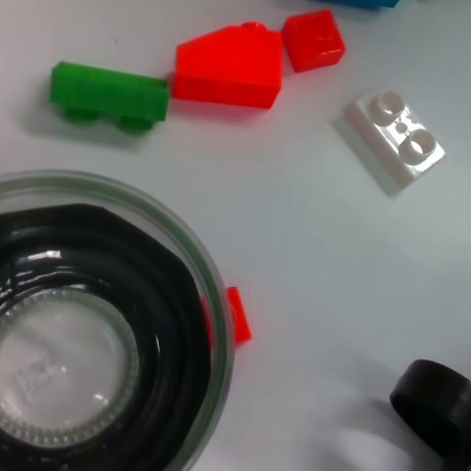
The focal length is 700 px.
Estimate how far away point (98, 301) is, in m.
0.18
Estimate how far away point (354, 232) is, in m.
0.22
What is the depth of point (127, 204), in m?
0.15
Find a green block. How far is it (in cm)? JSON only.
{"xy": [88, 91], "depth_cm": 19.4}
